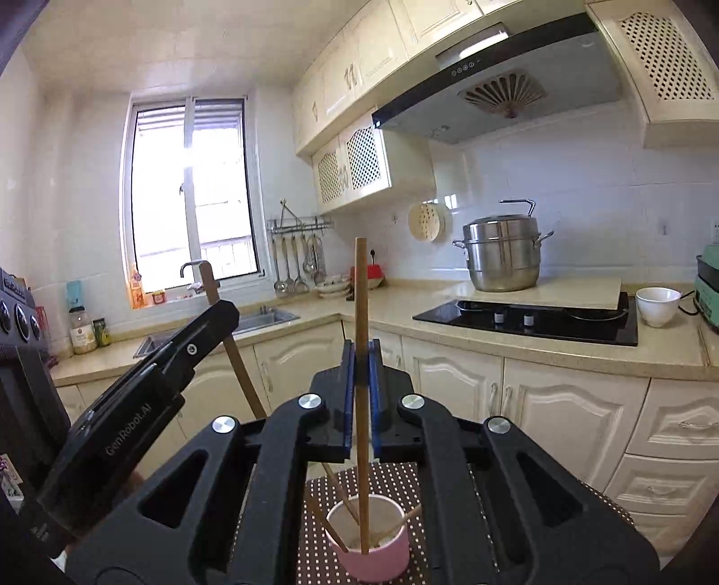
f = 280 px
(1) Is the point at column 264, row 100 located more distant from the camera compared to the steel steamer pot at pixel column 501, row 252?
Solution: Yes
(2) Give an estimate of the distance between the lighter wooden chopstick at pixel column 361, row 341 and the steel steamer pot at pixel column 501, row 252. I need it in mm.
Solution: Just about 827 mm.
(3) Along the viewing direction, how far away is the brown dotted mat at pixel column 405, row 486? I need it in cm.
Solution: The camera is 33.8 cm from the brown dotted mat at pixel column 405, row 486.
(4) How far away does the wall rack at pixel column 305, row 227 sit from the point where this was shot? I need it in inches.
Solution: Roughly 70.3 in from the viewpoint.
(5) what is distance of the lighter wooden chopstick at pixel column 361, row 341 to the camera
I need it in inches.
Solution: Maybe 4.7 in.
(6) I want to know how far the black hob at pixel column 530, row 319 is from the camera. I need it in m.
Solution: Estimated at 0.645 m.
